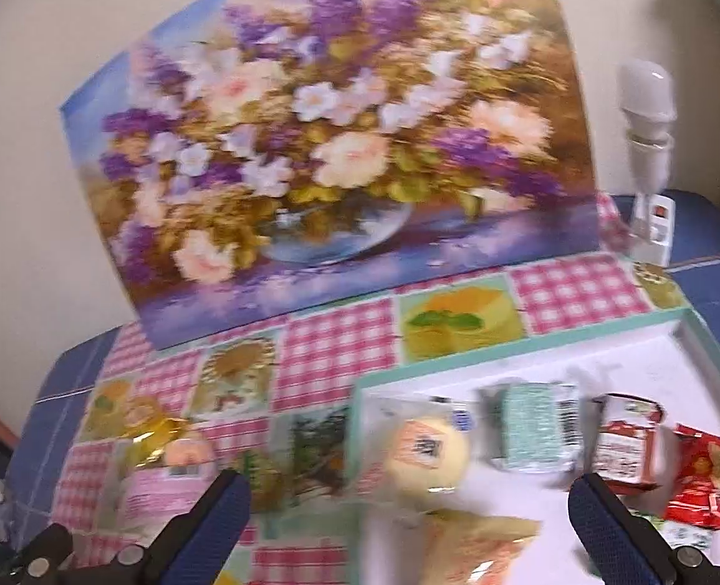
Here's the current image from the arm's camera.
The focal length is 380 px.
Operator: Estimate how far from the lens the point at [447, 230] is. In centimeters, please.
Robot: Roughly 38.6 centimeters.
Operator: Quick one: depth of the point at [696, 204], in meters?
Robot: It's 0.379 meters away.
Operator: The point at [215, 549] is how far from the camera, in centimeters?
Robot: Roughly 7.4 centimeters.
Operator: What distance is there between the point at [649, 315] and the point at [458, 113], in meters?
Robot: Straight line: 0.252 meters.
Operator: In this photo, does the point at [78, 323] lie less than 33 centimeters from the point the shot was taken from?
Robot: nope
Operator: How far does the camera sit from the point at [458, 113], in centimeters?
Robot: It's about 33.6 centimeters away.
